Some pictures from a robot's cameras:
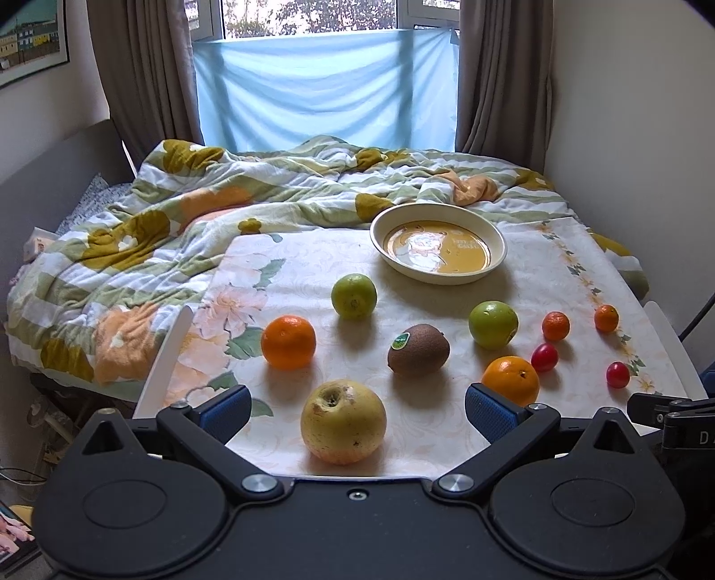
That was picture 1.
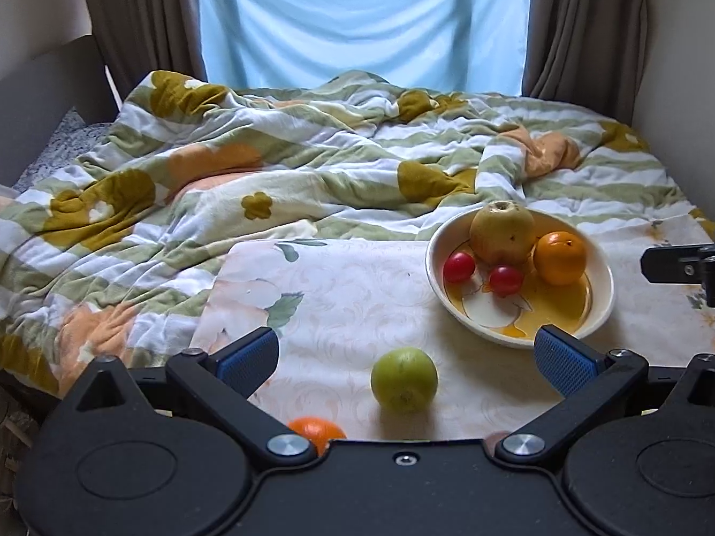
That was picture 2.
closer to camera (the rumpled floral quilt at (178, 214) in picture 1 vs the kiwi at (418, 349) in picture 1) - the kiwi
